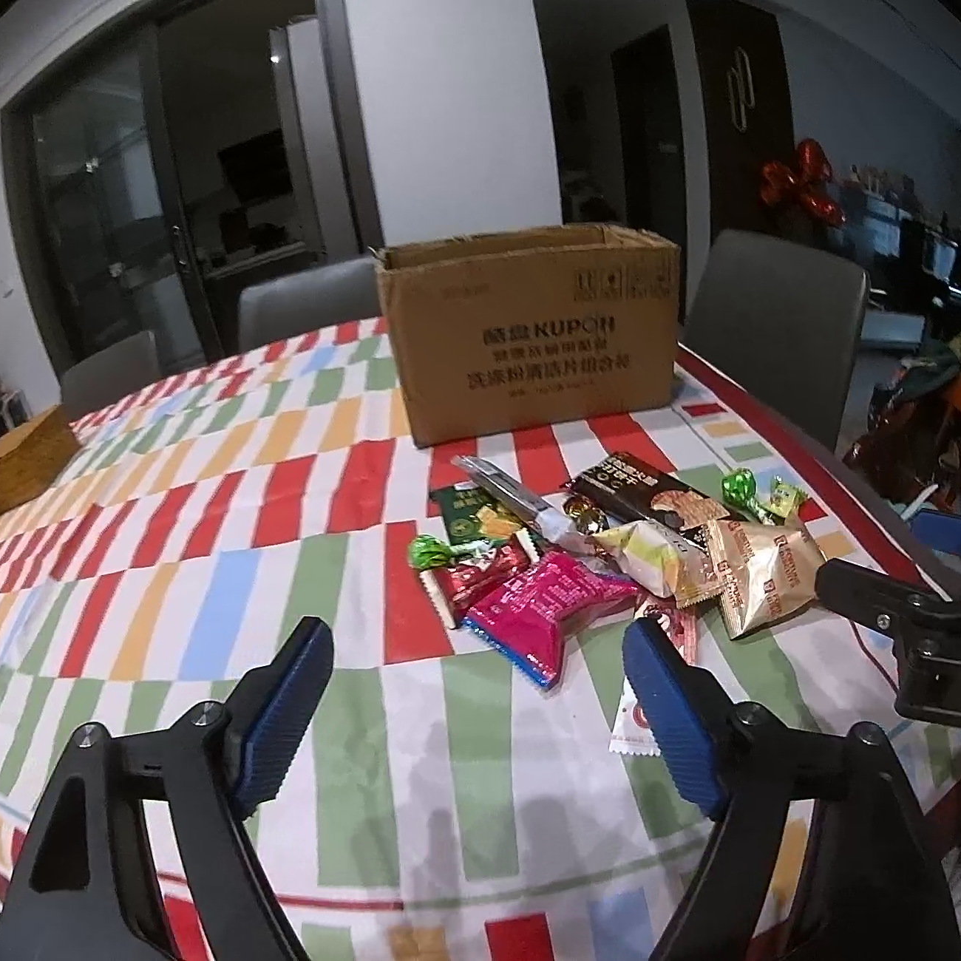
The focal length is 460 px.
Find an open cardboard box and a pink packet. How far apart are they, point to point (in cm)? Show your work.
Open cardboard box: at (528, 333), depth ≈ 31.9 cm
Pink packet: at (542, 607), depth ≈ 20.5 cm
Gap across the image ≈ 17.3 cm
Depth gap = 31.9 − 20.5 = 11.4 cm
Distance = √(gap across the image² + depth gap²) = √(17.3² + 11.4²) = 20.7 cm
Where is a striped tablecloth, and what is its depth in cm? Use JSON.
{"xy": [306, 533], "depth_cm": 30.9}
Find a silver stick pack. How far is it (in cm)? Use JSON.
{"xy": [506, 496], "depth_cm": 27.2}
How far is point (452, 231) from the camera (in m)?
1.290
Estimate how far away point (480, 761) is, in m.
0.174
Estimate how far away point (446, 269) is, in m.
0.280
